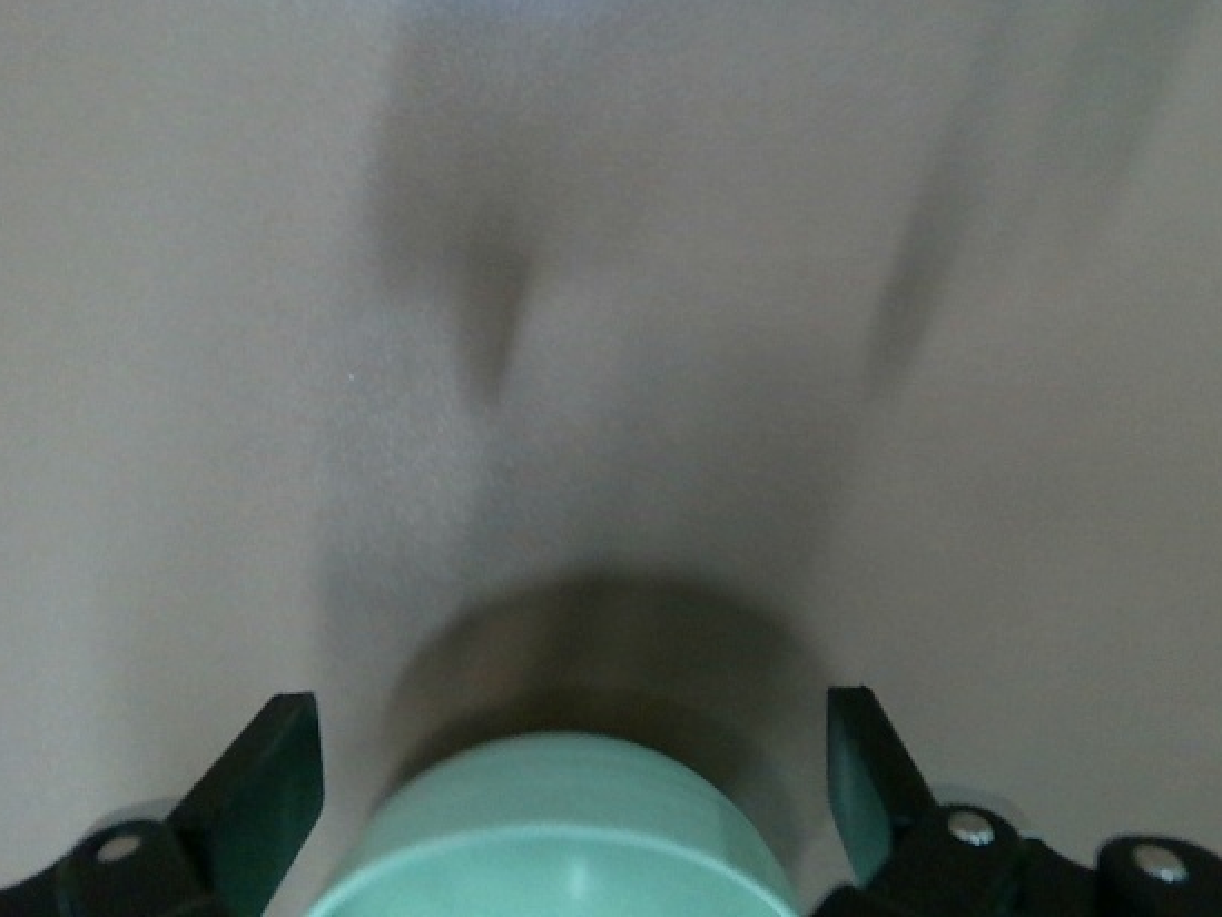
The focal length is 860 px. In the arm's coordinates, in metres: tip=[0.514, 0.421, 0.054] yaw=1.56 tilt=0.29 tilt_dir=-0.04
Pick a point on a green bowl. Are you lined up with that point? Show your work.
Green bowl: pixel (533, 826)
Where the gripper would land: (590, 546)
Offset right in the picture ≈ -0.009 m
Offset up in the picture ≈ -0.022 m
Picture right, in the arm's axes = (cos(yaw), sin(yaw)) = (cos(1.56), sin(1.56)) = (0.011, 1.000)
Picture up, in the arm's axes = (-sin(yaw), cos(yaw)) = (-1.000, 0.011)
Move = offset right × picture right + offset up × picture up = -0.009 × (0.011, 1.000) + (-0.022) × (-1.000, 0.011) = (0.022, -0.009) m
Target = tip + move = (0.514, 0.421) + (0.022, -0.009) = (0.536, 0.412) m
Length of the move = √(0.022² + (-0.009)²) = 0.024 m
Lined up (within 0.02 m)? 0.024 ≥ 0.02, so no
